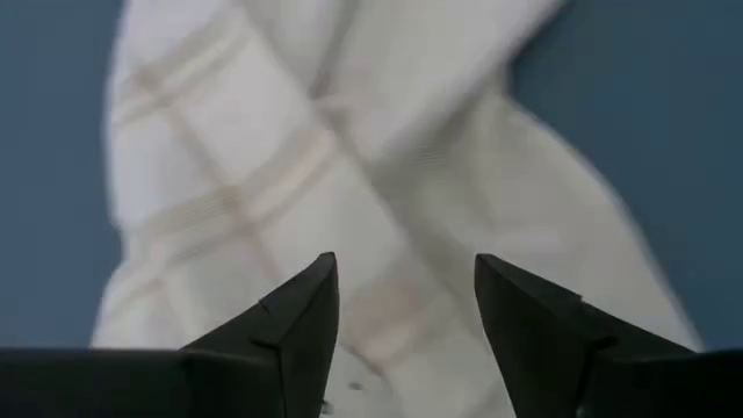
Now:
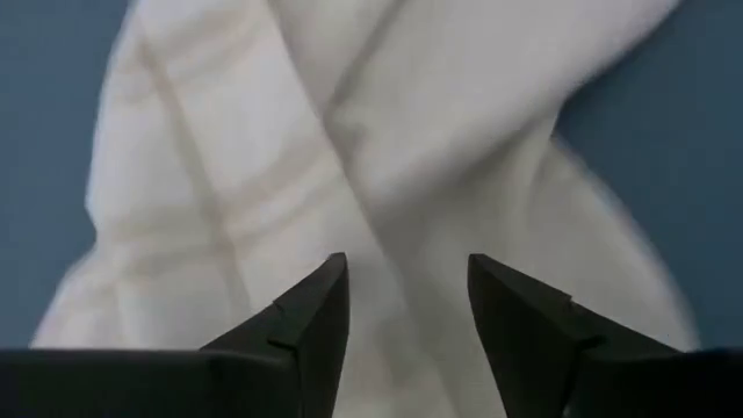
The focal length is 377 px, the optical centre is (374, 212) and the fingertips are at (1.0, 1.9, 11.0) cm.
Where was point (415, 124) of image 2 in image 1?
[386, 100]
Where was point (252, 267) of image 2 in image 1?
[276, 241]
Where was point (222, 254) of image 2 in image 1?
[247, 235]
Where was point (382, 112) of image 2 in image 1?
[360, 94]
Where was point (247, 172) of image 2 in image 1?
[256, 162]
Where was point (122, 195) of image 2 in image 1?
[146, 200]
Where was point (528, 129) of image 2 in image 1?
[484, 91]
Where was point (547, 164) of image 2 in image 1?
[506, 117]
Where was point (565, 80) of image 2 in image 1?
[506, 45]
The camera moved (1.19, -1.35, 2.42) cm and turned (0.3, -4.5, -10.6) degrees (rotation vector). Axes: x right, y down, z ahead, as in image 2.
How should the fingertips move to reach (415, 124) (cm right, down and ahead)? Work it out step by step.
In image 1: (386, 100)
Lens distortion: small
Without the rotation = (386, 100) rotated by (-0.3, 4.5, 10.6) degrees = (436, 108)
Parallax in x = 436 - 415 = 21 px
Pixels from centre = 436 - 374 = 62 px
Depth = (focal length * move right - pixels from centre * move ahead) / parallax = (377 * 1.19 - 62 * 2.42) / 21 = (448.63 - 150.04) / 21 = 298.59 / 21 = 14.2 cm
Right of the camera = (x - centre x) * depth / focal length = (415 - 374) * 14.2 / 377 = 1.5 cm
Down from the camera = (y - centre y) * depth / focal length = (124 - 212) * 14.2 / 377 = -3.3 cm
Offset = (right, down, depth) - fingertips = (1.5, -3.3, 14.2) - (1.0, 1.9, 11.0) = (0.5, -5.2, 3.2) cm
Between the fingers? no
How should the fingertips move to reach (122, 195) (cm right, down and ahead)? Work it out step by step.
In image 1: (146, 200)
Lens distortion: small
Without the rotation = (146, 200) rotated by (-0.3, 4.5, 10.6) degrees = (190, 165)
Parallax in x = 190 - 122 = 68 px
Pixels from centre = 190 - 374 = -184 px
Depth = (focal length * move right - pixels from centre * move ahead) / parallax = (377 * 1.19 - (-184) * 2.42) / 68 = (448.63 - (-445.28)) / 68 = 893.91 / 68 = 13.1 cm
Right of the camera = (x - centre x) * depth / focal length = (122 - 374) * 13.1 / 377 = -8.8 cm
Down from the camera = (y - centre y) * depth / focal length = (195 - 212) * 13.1 / 377 = -0.6 cm
Offset = (right, down, depth) - fingertips = (-8.8, -0.6, 13.1) - (1.0, 1.9, 11.0) = (-9.8, -2.5, 2.1) cm
Between the fingers? no
